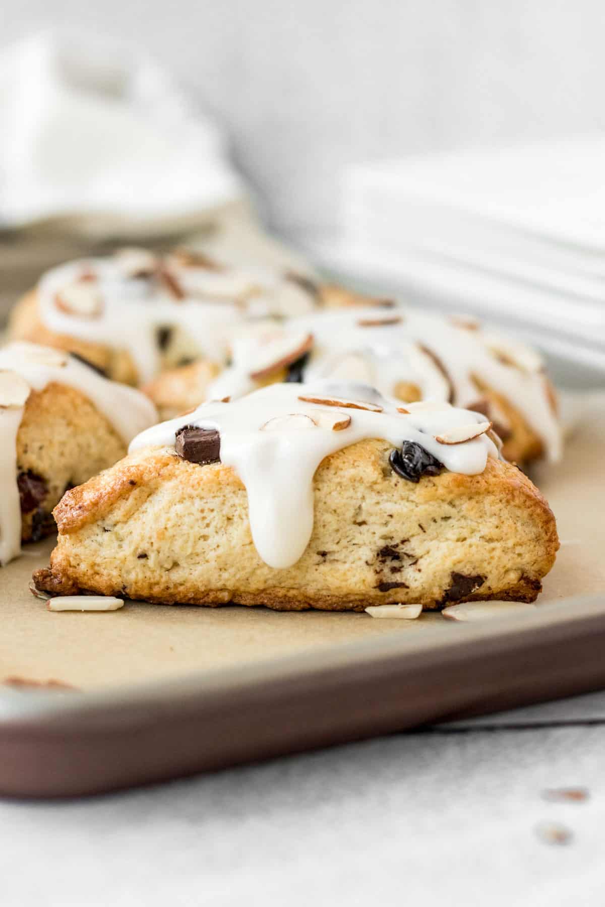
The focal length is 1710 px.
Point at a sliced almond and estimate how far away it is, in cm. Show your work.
Position in the image: (484, 609)
Endpoints: (442, 613), (535, 606)
Size in the image = √((535 - 442)² + (613 - 606)²) = 93 px
Physical size ≈ 1.7 cm
Distance from the camera = focal length × physical size / size in the image = 1710 × 1.7 / 93 = 31.3 cm
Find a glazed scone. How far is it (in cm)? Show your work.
Position in the image: (306, 512)
Endpoints: (56, 515), (546, 504)
Size in the image = √((546 - 56)² + (515 - 504)²) = 490 px
Physical size ≈ 9.1 cm
Distance from the camera = focal length × physical size / size in the image = 1710 × 9.1 / 490 = 31.8 cm
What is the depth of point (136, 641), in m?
0.305
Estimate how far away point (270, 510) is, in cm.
31.3
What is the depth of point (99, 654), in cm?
30.0
